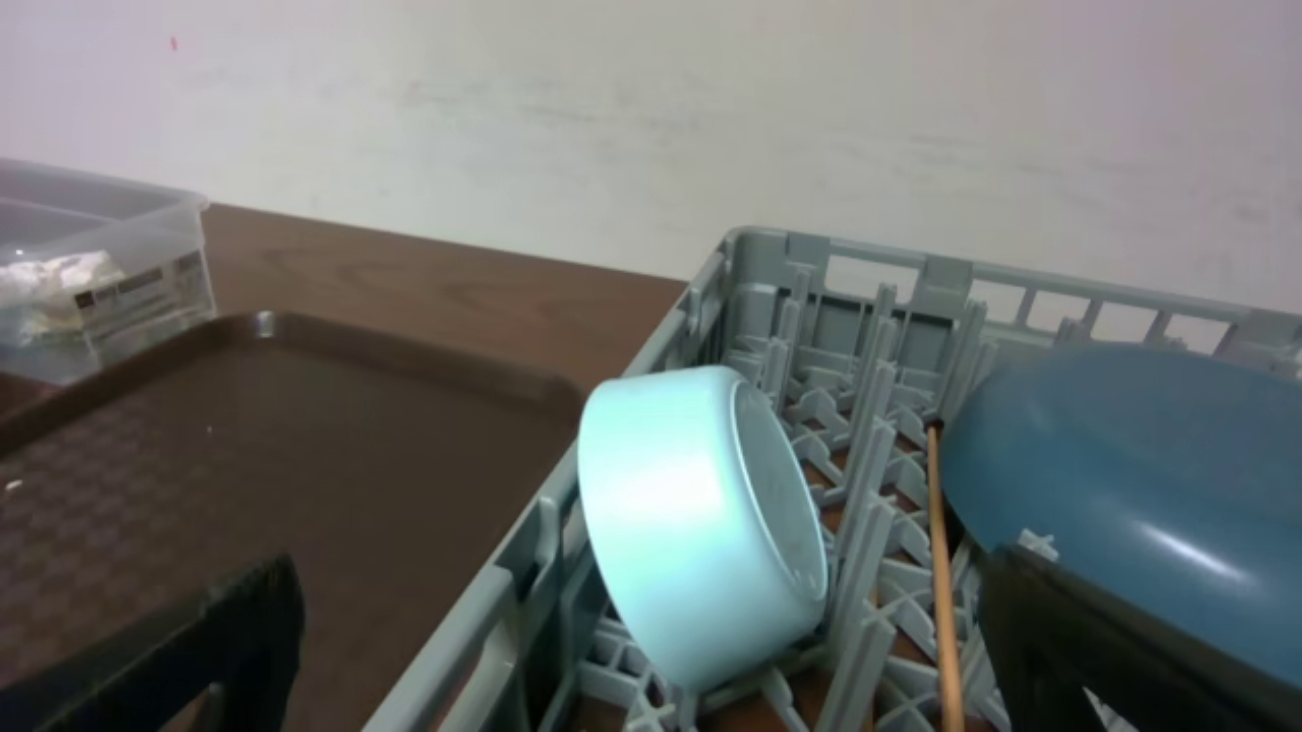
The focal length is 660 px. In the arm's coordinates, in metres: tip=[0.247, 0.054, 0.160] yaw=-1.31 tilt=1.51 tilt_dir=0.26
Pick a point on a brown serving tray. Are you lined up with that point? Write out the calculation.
Brown serving tray: pixel (296, 434)
Going straight down, the gripper lands: below the picture
Offset right in the picture ≈ -0.203 m
Offset up in the picture ≈ 0.253 m
Picture right, in the arm's axes = (cos(yaw), sin(yaw)) = (cos(-1.31), sin(-1.31)) = (0.258, -0.966)
Picture up, in the arm's axes = (-sin(yaw), cos(yaw)) = (0.966, 0.258)
Move = offset right · picture right + offset up · picture up = -0.203 · (0.258, -0.966) + 0.253 · (0.966, 0.258) = (0.192, 0.261) m
Target = tip + move = (0.247, 0.054) + (0.192, 0.261) = (0.439, 0.315) m
Length of the move = √(0.192² + 0.261²) = 0.324 m
Lined up (within 0.02 m)? 0.324 ≥ 0.02, so no
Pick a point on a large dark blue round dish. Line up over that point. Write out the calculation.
Large dark blue round dish: pixel (1123, 446)
Going straight down, the gripper lands: below the picture
Offset right in the picture ≈ 0.189 m
Offset up in the picture ≈ 0.144 m
Picture right, in the arm's axes = (cos(yaw), sin(yaw)) = (cos(-1.31), sin(-1.31)) = (0.258, -0.966)
Picture up, in the arm's axes = (-sin(yaw), cos(yaw)) = (0.966, 0.258)
Move = offset right · picture right + offset up · picture up = 0.189 · (0.258, -0.966) + 0.144 · (0.966, 0.258) = (0.188, -0.145) m
Target = tip + move = (0.247, 0.054) + (0.188, -0.145) = (0.435, -0.091) m
Length of the move = √(0.188² + (-0.145)²) = 0.237 m
Lined up before the move (within 0.02 m)? 0.237 ≥ 0.02, so no
